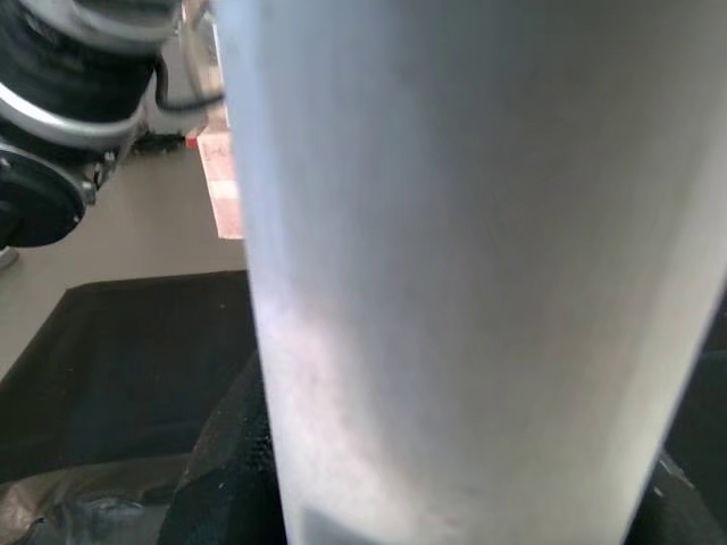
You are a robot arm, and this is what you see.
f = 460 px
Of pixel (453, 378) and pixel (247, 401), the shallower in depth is pixel (453, 378).
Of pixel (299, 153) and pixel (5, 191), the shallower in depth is pixel (299, 153).
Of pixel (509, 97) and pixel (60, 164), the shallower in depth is pixel (509, 97).
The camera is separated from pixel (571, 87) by 3.9 cm.
